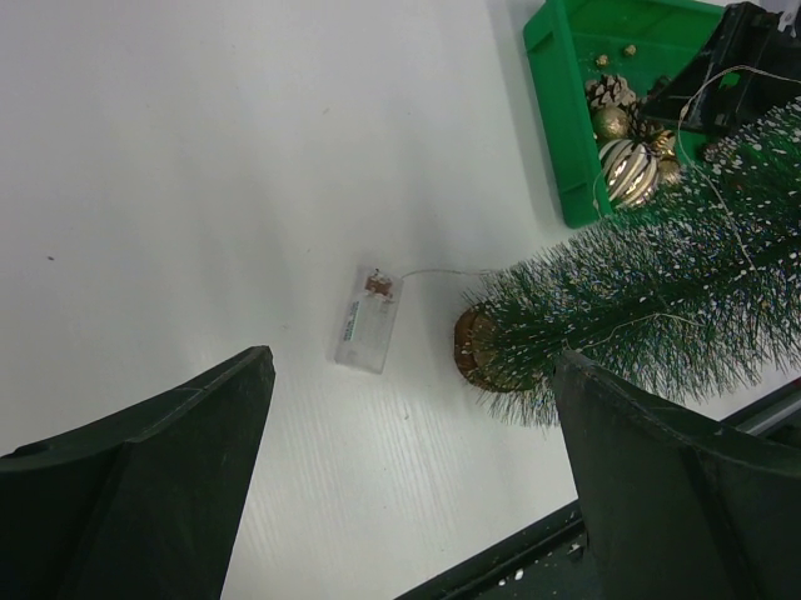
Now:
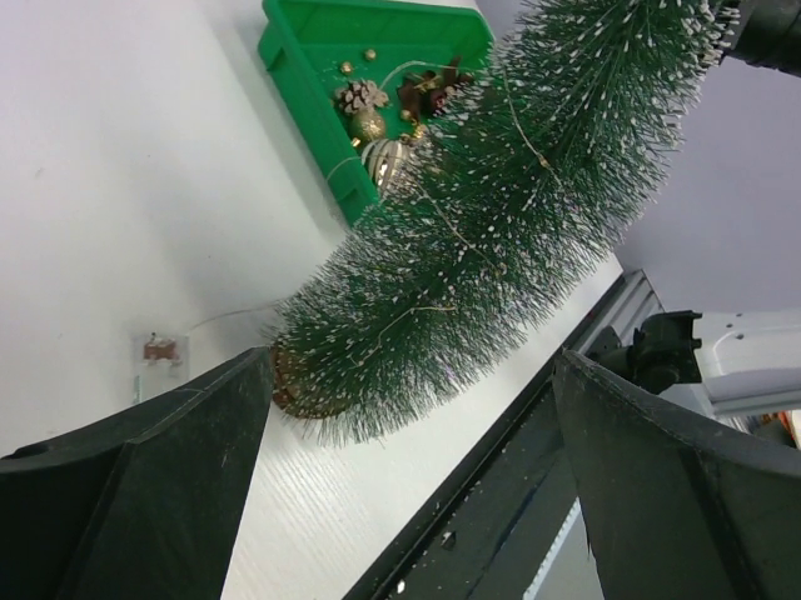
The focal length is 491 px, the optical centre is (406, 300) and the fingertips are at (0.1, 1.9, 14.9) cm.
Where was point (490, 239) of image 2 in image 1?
[787, 266]
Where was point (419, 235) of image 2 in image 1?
[696, 244]
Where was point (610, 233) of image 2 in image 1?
out of view
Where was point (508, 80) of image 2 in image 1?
out of view
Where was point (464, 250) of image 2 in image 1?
[749, 270]
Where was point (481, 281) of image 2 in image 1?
[746, 310]
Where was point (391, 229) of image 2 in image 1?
[661, 230]
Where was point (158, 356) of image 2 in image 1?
[376, 290]
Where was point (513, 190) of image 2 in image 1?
out of view
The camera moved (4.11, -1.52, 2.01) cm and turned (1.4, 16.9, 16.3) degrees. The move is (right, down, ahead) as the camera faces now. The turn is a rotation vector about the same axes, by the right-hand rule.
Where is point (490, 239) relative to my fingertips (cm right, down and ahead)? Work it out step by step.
Match in image 1: (787, 266)
Lens distortion: small
With the camera's turn undone = (787, 266) rotated by (-1.4, -16.9, -16.3) degrees = (576, 211)
Parallax in x = 576 - 490 = 86 px
Pixels from centre = 576 - 406 = 170 px
Depth = (focal length * move right - pixels from centre * move ahead) / parallax = (491 * 4.11 - 170 * 2.01) / 86 = (2018.01 - 341.7) / 86 = 1676.31 / 86 = 19.5 cm
Right of the camera = (x - centre x) * depth / focal length = (490 - 406) * 19.5 / 491 = 3.3 cm
Down from the camera = (y - centre y) * depth / focal length = (239 - 300) * 19.5 / 491 = -2.4 cm
Offset = (right, down, depth) - fingertips = (3.3, -2.4, 19.5) - (0.1, 1.9, 14.9) = (3.2, -4.3, 4.6) cm
Would closing now pinch that exact spot? no
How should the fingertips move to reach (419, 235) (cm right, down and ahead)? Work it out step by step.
Match in image 1: (696, 244)
Lens distortion: small
With the camera's turn undone = (696, 244) rotated by (-1.4, -16.9, -16.3) degrees = (505, 210)
Parallax in x = 505 - 419 = 86 px
Pixels from centre = 505 - 406 = 99 px
Depth = (focal length * move right - pixels from centre * move ahead) / parallax = (491 * 4.11 - 99 * 2.01) / 86 = (2018.01 - 198.99) / 86 = 1819.02 / 86 = 21.2 cm
Right of the camera = (x - centre x) * depth / focal length = (419 - 406) * 21.2 / 491 = 0.6 cm
Down from the camera = (y - centre y) * depth / focal length = (235 - 300) * 21.2 / 491 = -2.8 cm
Offset = (right, down, depth) - fingertips = (0.6, -2.8, 21.2) - (0.1, 1.9, 14.9) = (0.5, -4.7, 6.3) cm
Would closing now pinch that exact spot? no
